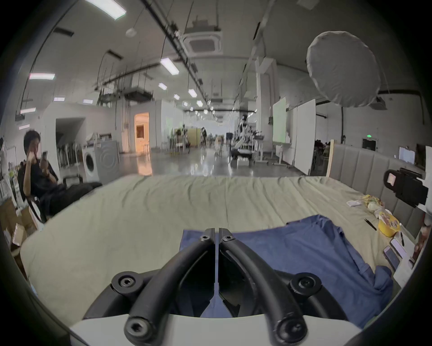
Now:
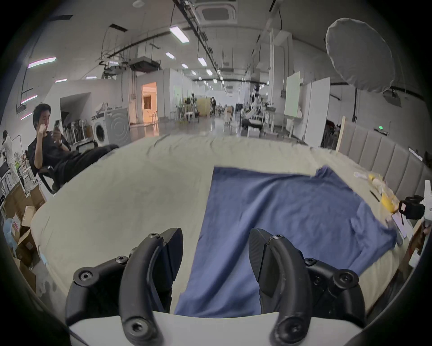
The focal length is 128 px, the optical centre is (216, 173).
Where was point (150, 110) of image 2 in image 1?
[142, 139]
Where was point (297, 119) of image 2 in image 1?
[286, 145]
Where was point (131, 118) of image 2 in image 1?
[123, 147]
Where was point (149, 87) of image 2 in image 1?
[142, 117]
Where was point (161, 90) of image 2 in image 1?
[153, 121]
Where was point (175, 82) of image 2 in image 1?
[166, 113]
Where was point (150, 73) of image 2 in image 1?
[143, 103]
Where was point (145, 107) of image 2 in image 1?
[138, 136]
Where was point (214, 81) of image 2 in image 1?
[204, 111]
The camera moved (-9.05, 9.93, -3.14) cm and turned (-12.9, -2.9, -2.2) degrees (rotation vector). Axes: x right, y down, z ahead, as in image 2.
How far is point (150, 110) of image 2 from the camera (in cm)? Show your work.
Match in image 1: (142, 139)
Lens distortion: too large to triangulate
Depth by eye ≈ 606.1 cm
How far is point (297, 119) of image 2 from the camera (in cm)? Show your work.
Match in image 1: (286, 145)
Lens distortion: too large to triangulate
Depth by eye ≈ 335.5 cm
